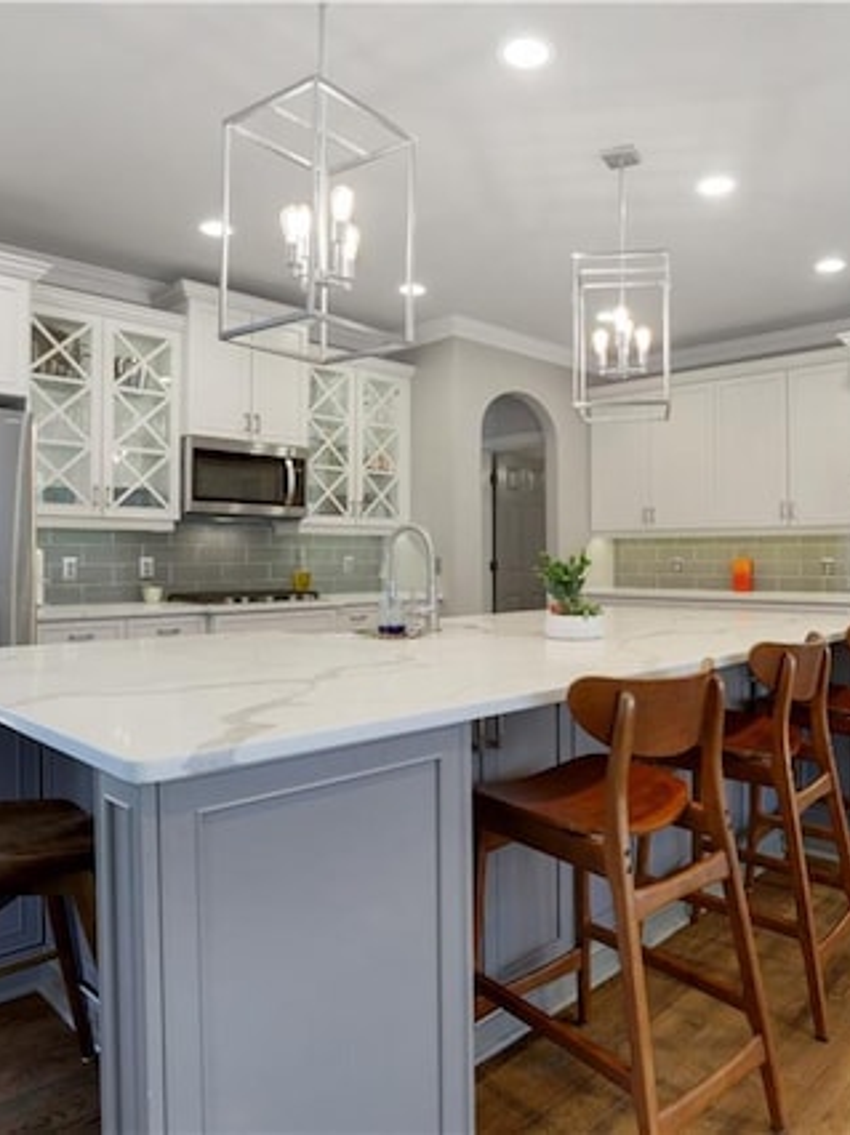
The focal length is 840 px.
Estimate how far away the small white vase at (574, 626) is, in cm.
249.0
